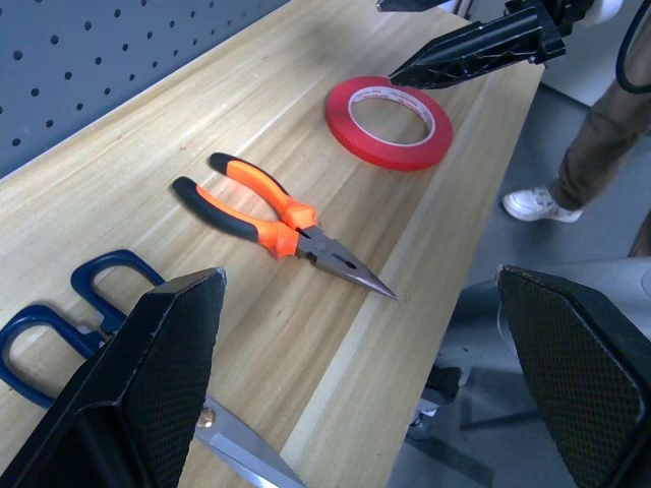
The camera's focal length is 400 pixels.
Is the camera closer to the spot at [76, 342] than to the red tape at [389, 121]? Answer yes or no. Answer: Yes
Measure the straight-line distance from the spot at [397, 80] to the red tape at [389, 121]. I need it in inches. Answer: About 3.2 inches.
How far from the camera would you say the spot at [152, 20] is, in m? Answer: 0.322 meters from the camera.
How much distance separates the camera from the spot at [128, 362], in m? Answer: It's 0.062 meters away.
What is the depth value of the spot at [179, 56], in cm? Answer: I'd estimate 35.2 centimeters.
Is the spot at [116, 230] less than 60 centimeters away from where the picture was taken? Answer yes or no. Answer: Yes
